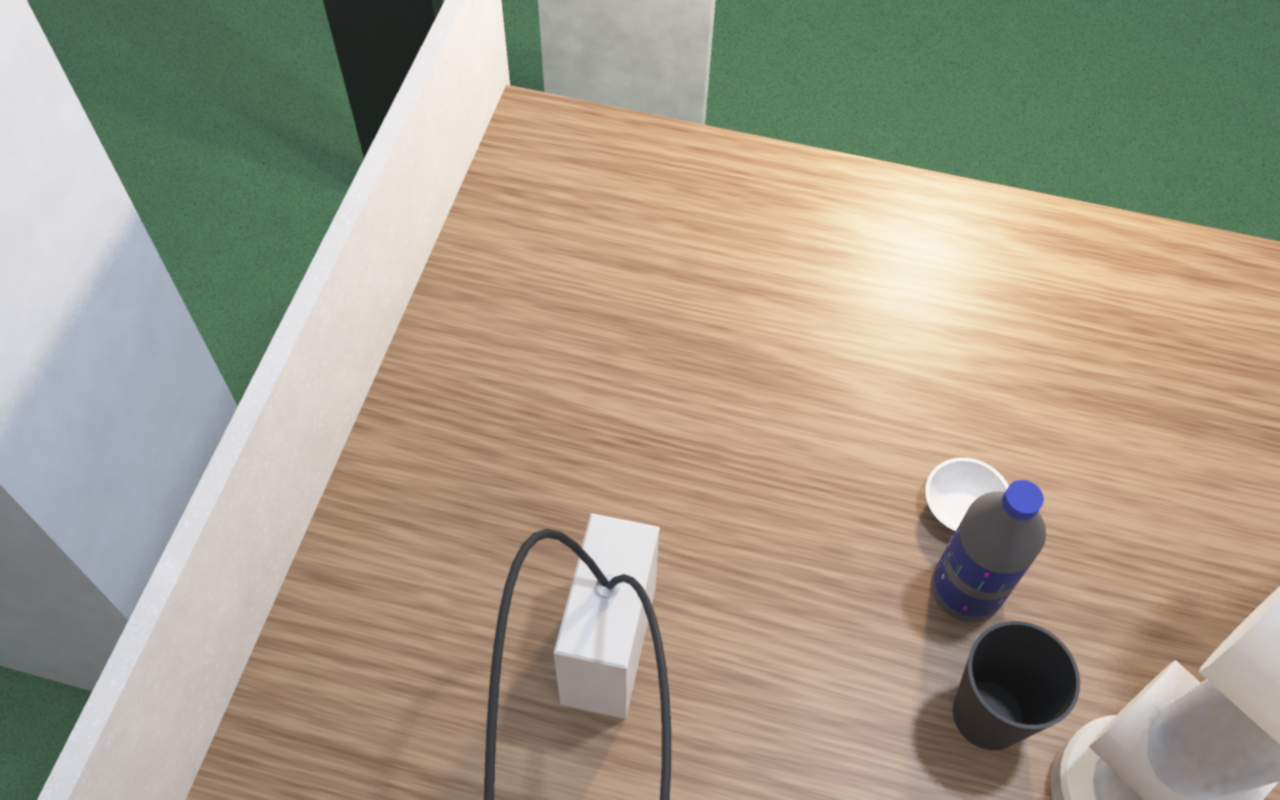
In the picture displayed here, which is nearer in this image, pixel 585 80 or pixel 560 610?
pixel 560 610

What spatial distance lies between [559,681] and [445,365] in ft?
1.264

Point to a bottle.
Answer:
(990,552)

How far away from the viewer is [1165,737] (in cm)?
83.6

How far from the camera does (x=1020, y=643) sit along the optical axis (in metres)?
1.020

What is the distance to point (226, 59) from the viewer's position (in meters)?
2.623

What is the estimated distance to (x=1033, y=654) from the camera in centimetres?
102.2

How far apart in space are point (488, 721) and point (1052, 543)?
60.9cm

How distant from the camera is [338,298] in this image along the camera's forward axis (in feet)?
3.612

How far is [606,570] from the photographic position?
0.990 meters

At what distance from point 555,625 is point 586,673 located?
0.133m

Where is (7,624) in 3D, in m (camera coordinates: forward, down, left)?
(1.658, 0.306, 0.863)

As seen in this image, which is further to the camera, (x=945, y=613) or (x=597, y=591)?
(x=945, y=613)

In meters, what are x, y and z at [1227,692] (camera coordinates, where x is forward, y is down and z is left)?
(0.619, 0.149, -0.300)

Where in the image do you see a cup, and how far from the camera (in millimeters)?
[1014, 685], 1066 millimeters

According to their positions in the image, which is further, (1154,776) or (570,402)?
(570,402)

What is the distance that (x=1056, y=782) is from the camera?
1021mm

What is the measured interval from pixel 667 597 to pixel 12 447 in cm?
64.7

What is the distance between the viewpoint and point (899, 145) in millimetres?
2521
